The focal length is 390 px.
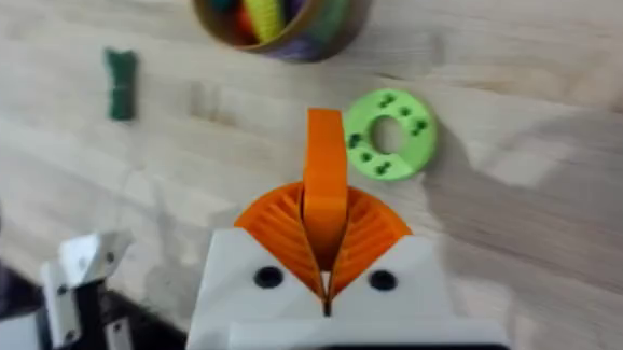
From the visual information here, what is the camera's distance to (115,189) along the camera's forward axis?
0.581m

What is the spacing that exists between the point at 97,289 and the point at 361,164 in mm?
270

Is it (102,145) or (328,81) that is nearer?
(328,81)

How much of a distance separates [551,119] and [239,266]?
1.012 ft

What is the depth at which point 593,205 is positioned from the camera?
31.4 cm

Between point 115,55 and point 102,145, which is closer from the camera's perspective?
point 115,55

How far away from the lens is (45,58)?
643 mm

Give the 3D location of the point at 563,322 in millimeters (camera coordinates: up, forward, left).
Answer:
(-123, 325, -209)

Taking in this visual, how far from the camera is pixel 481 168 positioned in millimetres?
352

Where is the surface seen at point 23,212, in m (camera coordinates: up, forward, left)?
(-0.066, 0.698, 0.506)

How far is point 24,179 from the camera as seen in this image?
27.18 inches

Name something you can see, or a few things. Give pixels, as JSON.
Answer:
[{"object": "orange wedge", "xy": [324, 158]}]

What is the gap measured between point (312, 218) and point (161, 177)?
436 millimetres

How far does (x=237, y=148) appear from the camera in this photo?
477 millimetres

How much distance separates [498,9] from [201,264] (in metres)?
0.437

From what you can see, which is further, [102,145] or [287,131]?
[102,145]

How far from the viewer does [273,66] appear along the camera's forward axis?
1.469 ft

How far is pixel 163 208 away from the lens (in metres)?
0.539
